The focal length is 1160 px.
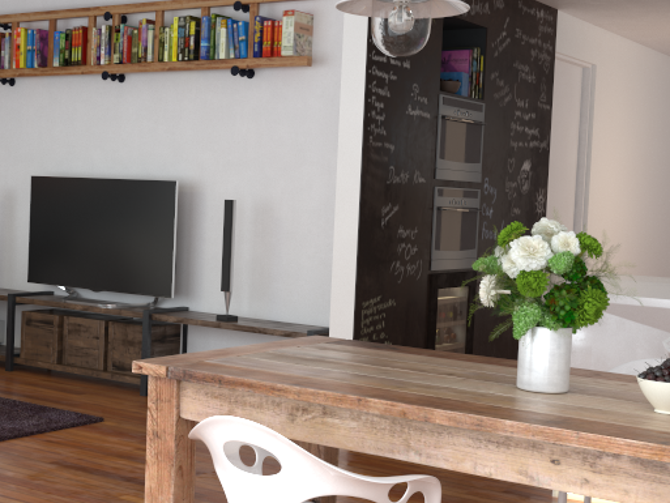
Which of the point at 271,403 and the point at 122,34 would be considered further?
the point at 122,34

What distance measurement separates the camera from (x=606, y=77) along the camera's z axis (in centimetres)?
872

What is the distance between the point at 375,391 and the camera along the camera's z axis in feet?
9.46

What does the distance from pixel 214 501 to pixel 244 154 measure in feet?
8.98

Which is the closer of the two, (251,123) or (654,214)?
(251,123)

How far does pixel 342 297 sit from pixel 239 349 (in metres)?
2.32

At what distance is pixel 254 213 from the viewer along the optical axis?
675 centimetres

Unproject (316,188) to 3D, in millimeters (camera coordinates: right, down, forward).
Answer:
(-106, -352, 6529)

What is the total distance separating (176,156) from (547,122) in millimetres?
2482

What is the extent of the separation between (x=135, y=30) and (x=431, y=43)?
1.90 meters

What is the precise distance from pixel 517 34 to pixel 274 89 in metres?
1.64

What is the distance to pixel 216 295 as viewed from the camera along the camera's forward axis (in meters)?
6.90

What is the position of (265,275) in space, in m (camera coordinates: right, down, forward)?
(-0.40, 0.14, 6.72)

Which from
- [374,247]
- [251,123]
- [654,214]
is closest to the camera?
[374,247]

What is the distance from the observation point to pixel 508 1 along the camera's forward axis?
7124 millimetres

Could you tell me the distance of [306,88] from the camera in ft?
21.5

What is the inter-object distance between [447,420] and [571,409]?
0.32 meters

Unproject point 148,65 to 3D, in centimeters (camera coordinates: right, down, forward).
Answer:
(-113, -113, 696)

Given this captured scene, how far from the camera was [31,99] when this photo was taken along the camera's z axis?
769 centimetres

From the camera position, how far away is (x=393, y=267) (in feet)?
20.0

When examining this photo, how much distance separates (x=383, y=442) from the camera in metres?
2.82

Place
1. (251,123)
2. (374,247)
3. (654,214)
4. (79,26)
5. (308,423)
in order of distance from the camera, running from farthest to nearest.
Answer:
(654,214), (79,26), (251,123), (374,247), (308,423)

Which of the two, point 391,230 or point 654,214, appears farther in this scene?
point 654,214
